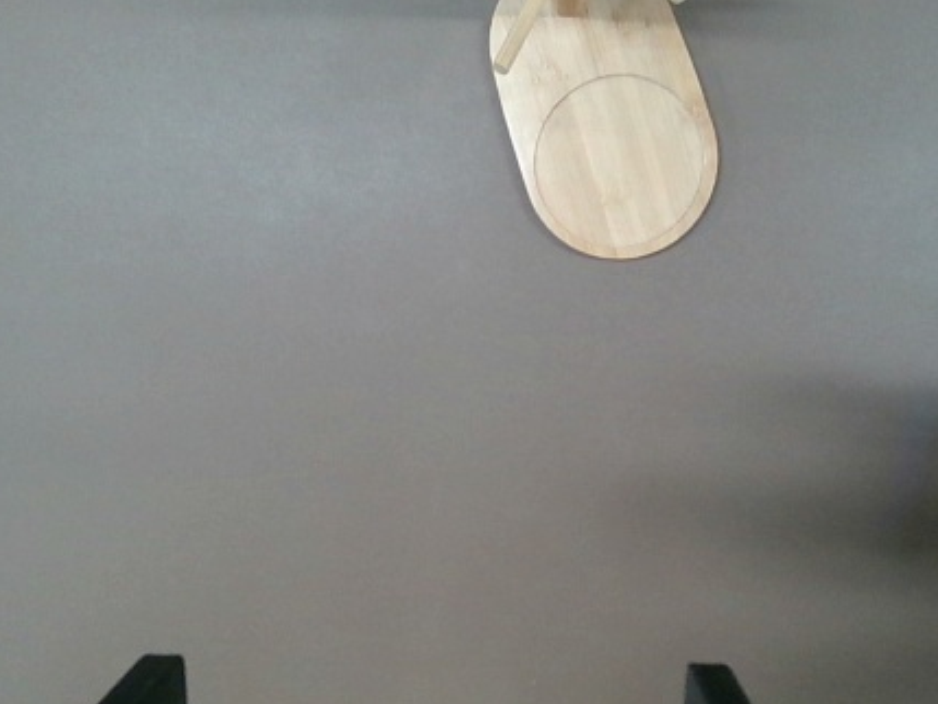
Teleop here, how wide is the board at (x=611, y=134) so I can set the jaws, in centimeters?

13.4 centimeters

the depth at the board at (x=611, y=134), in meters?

0.596 meters

